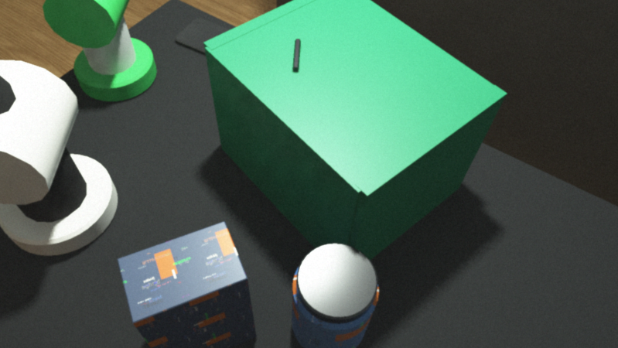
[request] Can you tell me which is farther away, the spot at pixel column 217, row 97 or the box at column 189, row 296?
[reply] The spot at pixel column 217, row 97.
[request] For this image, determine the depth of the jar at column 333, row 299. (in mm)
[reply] 454 mm.
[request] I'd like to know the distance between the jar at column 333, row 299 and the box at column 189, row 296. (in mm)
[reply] 131 mm.
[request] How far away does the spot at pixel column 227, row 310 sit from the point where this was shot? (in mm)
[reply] 458 mm.
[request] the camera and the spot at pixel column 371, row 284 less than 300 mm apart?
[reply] No.
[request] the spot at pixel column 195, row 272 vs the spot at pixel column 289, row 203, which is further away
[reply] The spot at pixel column 289, row 203.
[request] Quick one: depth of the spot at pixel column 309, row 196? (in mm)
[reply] 544 mm.
